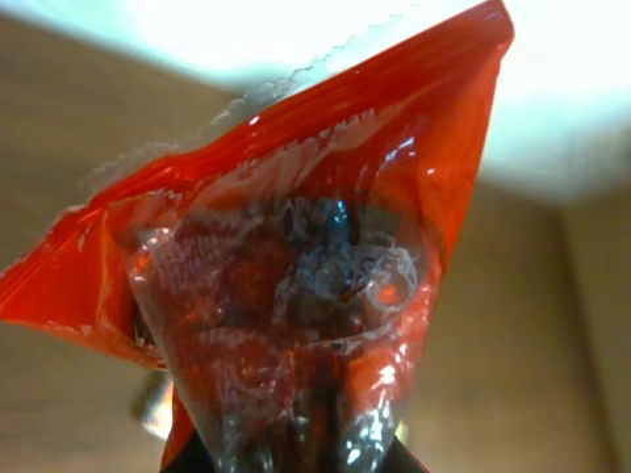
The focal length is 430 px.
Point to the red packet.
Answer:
(295, 250)

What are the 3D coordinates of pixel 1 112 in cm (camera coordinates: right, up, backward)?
(-30.6, 12.1, -39.8)

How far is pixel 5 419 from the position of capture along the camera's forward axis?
337mm

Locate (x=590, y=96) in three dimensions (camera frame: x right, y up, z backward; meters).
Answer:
(0.381, 0.195, -0.606)

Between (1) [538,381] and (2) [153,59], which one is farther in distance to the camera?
(1) [538,381]

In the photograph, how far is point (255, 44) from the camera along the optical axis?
0.492m

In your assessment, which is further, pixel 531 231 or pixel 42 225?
pixel 531 231

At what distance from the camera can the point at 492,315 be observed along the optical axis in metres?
0.752

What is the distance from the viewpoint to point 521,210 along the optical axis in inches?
35.79

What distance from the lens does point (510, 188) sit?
893mm

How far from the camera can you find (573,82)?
577 millimetres

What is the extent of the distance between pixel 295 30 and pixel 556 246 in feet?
2.530

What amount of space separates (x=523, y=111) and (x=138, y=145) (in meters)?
0.536

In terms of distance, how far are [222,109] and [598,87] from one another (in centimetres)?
50.4

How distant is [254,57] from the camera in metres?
0.513

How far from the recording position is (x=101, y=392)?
0.383 m

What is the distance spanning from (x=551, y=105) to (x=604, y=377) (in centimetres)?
60.9

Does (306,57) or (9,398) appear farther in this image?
(306,57)
